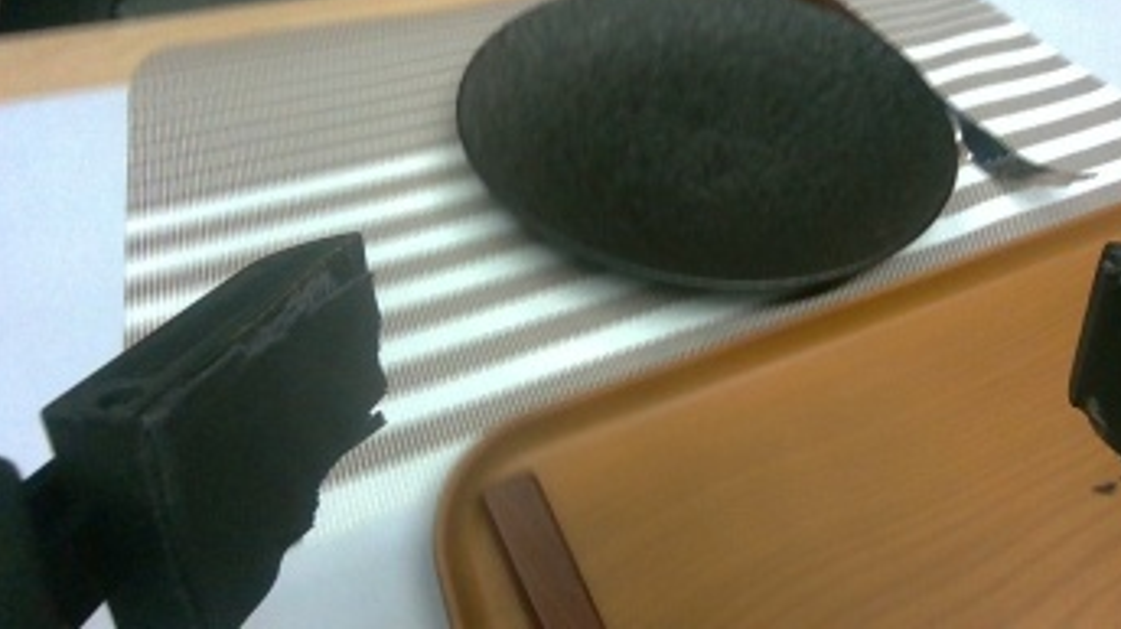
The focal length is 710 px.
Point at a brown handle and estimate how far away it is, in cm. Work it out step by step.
Pixel: (539, 562)
Edge pixels: (516, 570), (569, 546)
Apparent size = sqrt((569 - 516)^2 + (570 - 546)^2) = 58 px
True size ≈ 1.5 cm
Distance = focal length * true size / apparent size = 710 * 1.5 / 58 = 18.4 cm
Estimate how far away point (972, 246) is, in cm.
28.3
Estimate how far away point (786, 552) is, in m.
0.193
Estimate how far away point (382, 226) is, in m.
0.267
